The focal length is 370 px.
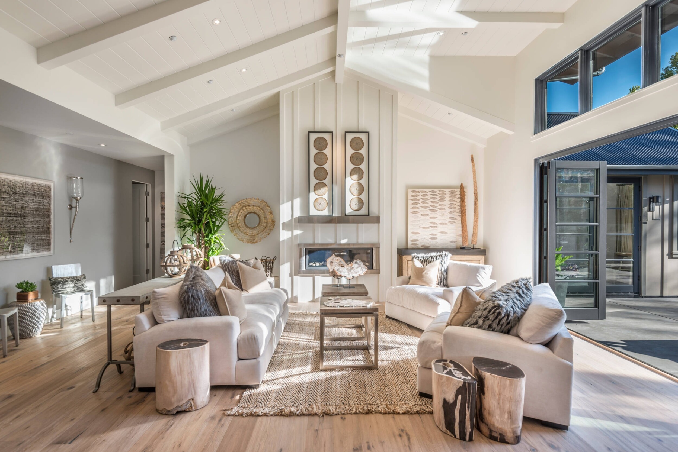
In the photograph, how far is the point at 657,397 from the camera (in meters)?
2.63

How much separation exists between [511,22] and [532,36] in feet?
2.14

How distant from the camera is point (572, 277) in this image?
4.56 m

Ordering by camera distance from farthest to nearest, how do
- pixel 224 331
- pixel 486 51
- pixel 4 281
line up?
1. pixel 486 51
2. pixel 4 281
3. pixel 224 331

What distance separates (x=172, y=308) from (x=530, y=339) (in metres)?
2.57

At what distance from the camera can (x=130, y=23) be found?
9.99 ft

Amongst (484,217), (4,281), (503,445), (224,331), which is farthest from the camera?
(484,217)

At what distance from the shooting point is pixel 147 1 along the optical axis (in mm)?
2986

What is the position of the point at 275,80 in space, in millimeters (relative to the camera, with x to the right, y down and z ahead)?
(-923, -2117, 5332)

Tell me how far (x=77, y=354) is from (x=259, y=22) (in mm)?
3769

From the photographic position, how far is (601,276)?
4.53 meters

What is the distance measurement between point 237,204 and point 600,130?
516 cm

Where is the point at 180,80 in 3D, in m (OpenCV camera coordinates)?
(-1.78, -1.64, 4.13)

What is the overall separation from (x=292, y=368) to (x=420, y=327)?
171 centimetres

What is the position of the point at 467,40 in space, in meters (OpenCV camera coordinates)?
(1.71, -2.48, 4.91)

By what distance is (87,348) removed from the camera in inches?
146

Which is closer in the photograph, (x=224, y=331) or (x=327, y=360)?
(x=224, y=331)

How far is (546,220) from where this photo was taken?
4.56m

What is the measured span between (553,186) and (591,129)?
95cm

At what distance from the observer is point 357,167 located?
5.84 metres

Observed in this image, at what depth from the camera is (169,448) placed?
6.66 feet

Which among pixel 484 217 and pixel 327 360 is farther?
pixel 484 217

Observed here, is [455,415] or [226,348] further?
[226,348]
